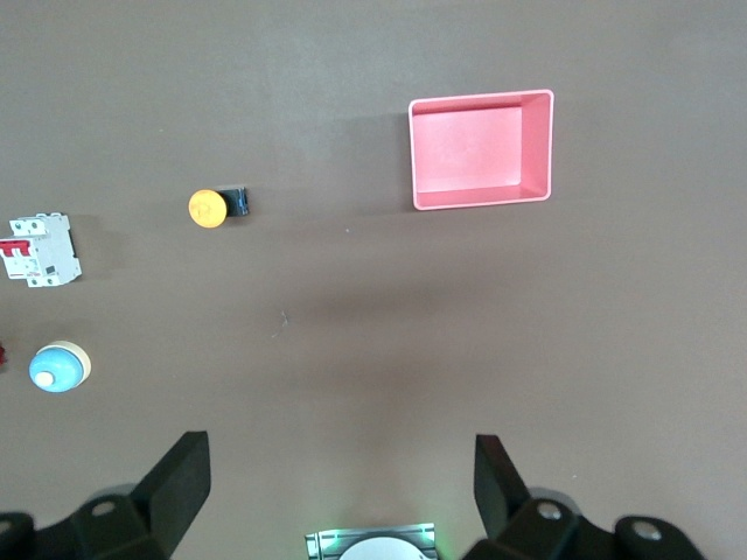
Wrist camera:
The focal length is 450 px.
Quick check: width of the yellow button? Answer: Probably around 1.5 inches.
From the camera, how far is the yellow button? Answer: It's 17.9 inches away.
